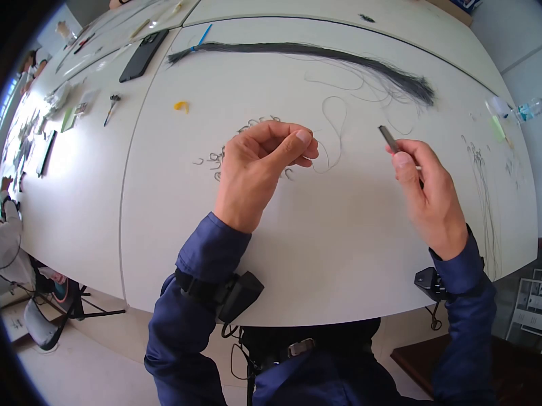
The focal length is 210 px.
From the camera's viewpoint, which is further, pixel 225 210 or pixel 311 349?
pixel 311 349

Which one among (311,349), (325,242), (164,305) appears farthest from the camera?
(311,349)

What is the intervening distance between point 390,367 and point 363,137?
1.32 meters

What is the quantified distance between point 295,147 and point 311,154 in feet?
0.11

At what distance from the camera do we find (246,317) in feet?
0.86

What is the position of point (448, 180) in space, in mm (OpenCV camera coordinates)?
(175, -26, 151)

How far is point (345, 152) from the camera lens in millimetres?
280

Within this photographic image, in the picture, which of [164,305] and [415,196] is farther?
[164,305]

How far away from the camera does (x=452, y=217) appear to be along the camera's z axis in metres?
0.14

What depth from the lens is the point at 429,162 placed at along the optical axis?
0.16 m

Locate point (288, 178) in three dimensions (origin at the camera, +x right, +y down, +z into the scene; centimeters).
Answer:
(2.3, -3.3, 27.8)

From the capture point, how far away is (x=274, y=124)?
0.677 ft

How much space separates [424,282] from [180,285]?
0.992 feet

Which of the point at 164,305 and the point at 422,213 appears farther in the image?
the point at 164,305

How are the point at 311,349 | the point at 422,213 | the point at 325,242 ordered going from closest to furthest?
the point at 422,213 < the point at 325,242 < the point at 311,349

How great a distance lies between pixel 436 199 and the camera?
0.496 ft

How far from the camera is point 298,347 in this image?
34.9 cm

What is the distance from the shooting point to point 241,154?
20.0cm

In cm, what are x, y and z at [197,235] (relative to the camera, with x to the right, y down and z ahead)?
(-7.7, 3.2, 20.4)

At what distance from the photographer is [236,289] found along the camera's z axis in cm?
21.3

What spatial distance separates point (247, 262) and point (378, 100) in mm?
336

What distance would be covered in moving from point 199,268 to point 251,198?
3.46 inches

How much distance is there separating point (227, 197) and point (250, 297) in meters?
0.12
